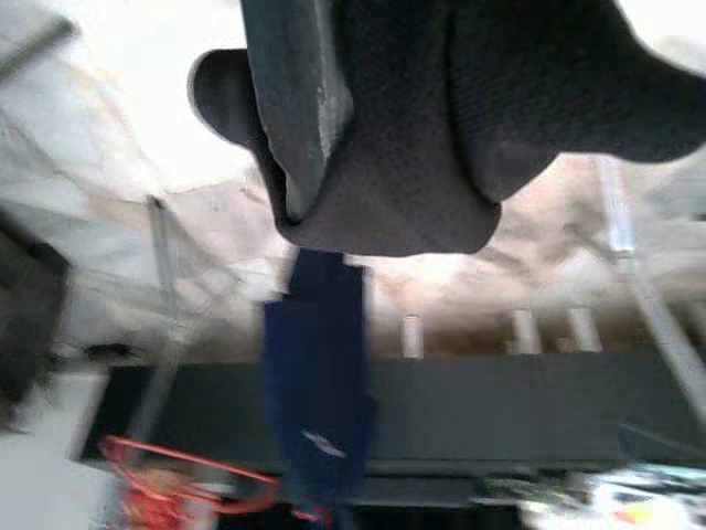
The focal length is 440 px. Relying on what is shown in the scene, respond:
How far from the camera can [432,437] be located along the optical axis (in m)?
1.31

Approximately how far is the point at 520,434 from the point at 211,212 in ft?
3.55

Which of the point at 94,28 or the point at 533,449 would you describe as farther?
the point at 533,449

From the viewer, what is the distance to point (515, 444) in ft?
4.13

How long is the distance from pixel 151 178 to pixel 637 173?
119.6cm

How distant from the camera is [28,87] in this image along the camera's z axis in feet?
2.93

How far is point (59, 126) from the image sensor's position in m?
0.95

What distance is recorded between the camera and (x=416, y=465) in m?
1.27

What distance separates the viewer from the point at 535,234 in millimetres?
1261

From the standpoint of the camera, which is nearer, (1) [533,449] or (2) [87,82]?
(2) [87,82]

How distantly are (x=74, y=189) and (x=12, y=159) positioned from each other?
135 millimetres

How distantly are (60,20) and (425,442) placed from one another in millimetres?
1336

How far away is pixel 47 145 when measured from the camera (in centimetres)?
98.8

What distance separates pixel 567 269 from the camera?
1.41 meters

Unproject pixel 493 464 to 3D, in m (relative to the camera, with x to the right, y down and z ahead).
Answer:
(0.401, 0.545, 1.237)

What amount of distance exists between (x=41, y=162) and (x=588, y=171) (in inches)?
51.94

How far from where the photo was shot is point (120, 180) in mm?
1066

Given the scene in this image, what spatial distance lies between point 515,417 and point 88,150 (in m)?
1.35

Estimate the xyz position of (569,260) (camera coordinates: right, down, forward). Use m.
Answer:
(0.680, -0.041, 1.363)

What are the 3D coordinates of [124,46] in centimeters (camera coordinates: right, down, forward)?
(-44.3, -43.7, 83.6)
